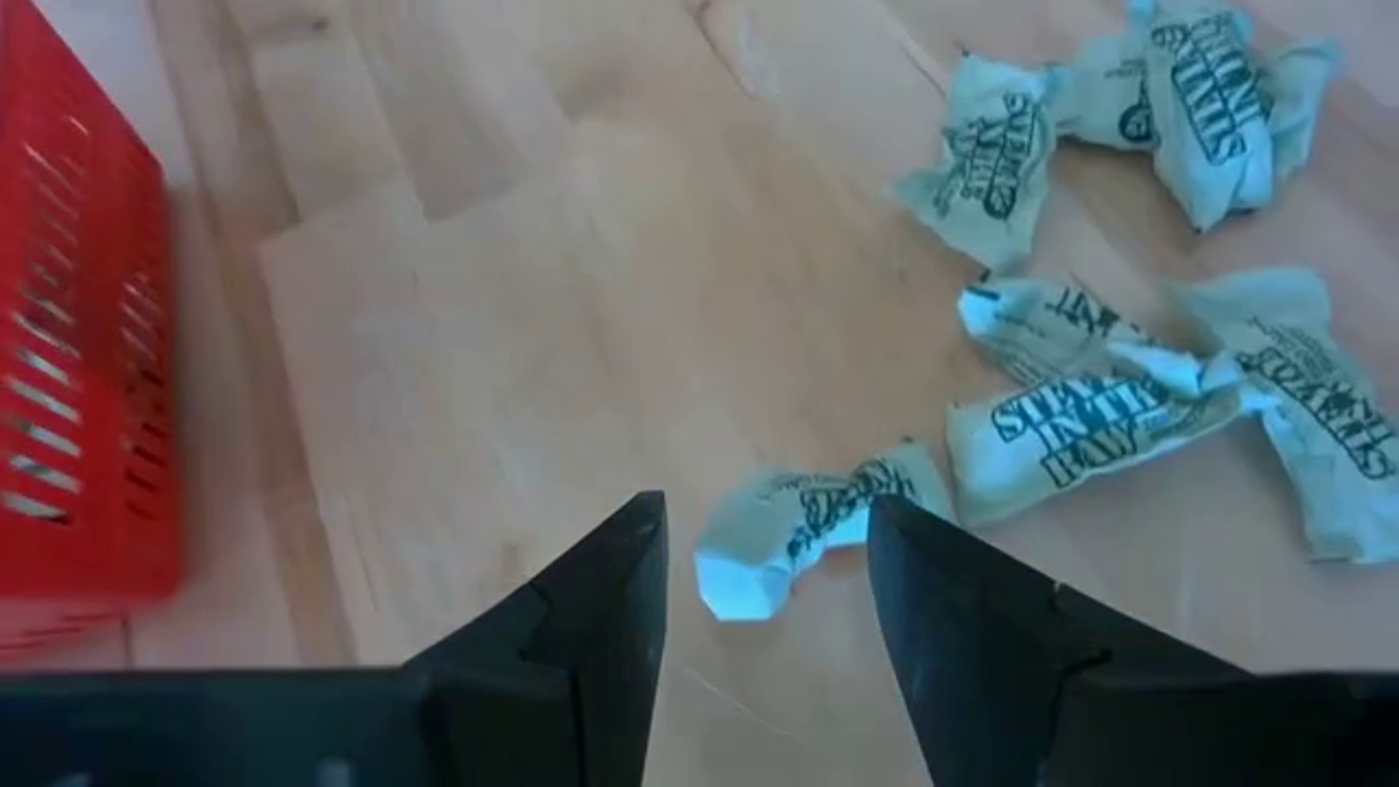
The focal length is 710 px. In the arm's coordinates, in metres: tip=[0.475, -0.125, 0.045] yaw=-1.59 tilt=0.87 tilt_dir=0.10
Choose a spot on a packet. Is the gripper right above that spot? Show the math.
Packet: pixel (794, 514)
Spot straight below the gripper: (771, 526)
Offset right in the image ≈ 0.003 m
Offset up in the image ≈ 0.002 m
Image right, in the arm's axes = (cos(yaw), sin(yaw)) = (cos(-1.59), sin(-1.59)) = (-0.019, -1.000)
Image up, in the arm's axes = (-sin(yaw), cos(yaw)) = (1.000, -0.019)
Move = offset right × image right + offset up × image up = 0.003 × (-0.019, -1.000) + 0.002 × (1.000, -0.019) = (0.002, -0.003) m
Target = tip + move = (0.475, -0.125) + (0.002, -0.003) = (0.477, -0.128) m
Distance to move = √(0.002² + (-0.003)²) = 0.004 m
Lined up (within 0.02 m)? 0.004 < 0.02, so yes
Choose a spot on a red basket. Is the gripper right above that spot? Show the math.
Red basket: pixel (90, 462)
Spot straight below the gripper: (771, 526)
Offset right in the image ≈ -0.124 m
Offset up in the image ≈ 0.016 m
Image right, in the arm's axes = (cos(yaw), sin(yaw)) = (cos(-1.59), sin(-1.59)) = (-0.019, -1.000)
Image up, in the arm's axes = (-sin(yaw), cos(yaw)) = (1.000, -0.019)
Move = offset right × image right + offset up × image up = -0.124 × (-0.019, -1.000) + 0.016 × (1.000, -0.019) = (0.018, 0.124) m
Target = tip + move = (0.475, -0.125) + (0.018, 0.124) = (0.493, -0.001) m
Distance to move = √(0.018² + 0.124²) = 0.125 m
Lined up (within 0.02 m)? 0.125 ≥ 0.02, so no
